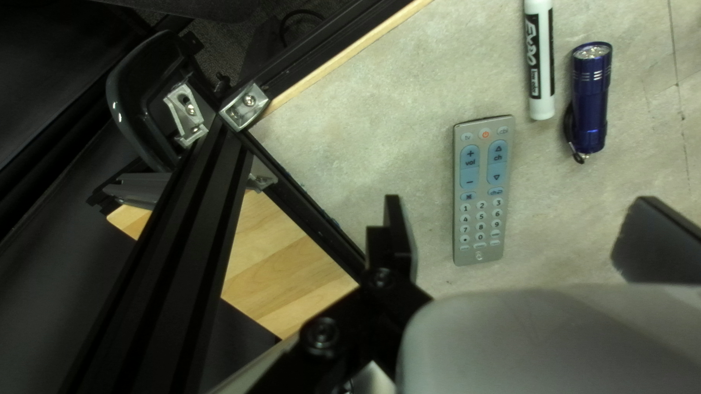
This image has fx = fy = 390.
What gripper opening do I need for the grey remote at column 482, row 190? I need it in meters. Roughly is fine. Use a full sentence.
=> The width of the grey remote at column 482, row 190 is 0.05 meters.
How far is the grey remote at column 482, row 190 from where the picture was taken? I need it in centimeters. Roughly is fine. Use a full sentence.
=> The distance from the camera to the grey remote at column 482, row 190 is 33 centimeters.
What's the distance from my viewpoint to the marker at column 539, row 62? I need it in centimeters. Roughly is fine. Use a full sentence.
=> Measured from the camera, the marker at column 539, row 62 is 28 centimeters away.
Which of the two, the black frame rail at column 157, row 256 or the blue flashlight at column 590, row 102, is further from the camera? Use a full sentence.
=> For the black frame rail at column 157, row 256 versus the blue flashlight at column 590, row 102, the deeper object is the blue flashlight.
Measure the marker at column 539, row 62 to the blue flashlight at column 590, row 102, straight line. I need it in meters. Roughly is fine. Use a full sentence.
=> The 3D distance between the marker at column 539, row 62 and the blue flashlight at column 590, row 102 comes to 0.06 meters.
